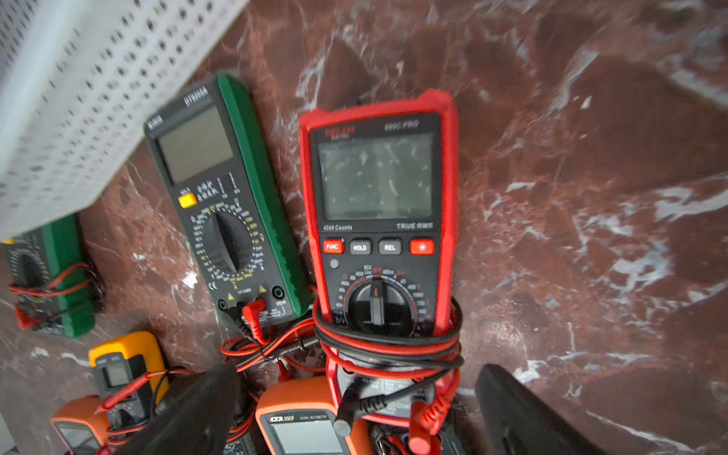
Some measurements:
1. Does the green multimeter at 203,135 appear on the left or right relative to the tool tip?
Left, as far as I can tell.
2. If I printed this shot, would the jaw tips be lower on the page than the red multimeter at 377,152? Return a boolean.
True.
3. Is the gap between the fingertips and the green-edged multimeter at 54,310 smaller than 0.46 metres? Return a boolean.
True
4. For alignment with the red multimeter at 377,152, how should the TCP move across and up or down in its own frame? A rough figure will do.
In the tool frame, pointing the fingers straight at the red multimeter at 377,152 calls for a shift of 0.01 metres to the right and 0.06 metres up.
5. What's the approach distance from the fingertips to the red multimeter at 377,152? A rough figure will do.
Around 0.07 metres to go.
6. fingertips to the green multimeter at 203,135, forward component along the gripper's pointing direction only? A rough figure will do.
0.12 metres forward.
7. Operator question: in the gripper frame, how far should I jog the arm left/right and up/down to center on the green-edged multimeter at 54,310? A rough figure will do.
You'd move 0.32 metres to the left and 0.10 metres down.
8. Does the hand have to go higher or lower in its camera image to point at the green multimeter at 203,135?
Go up.
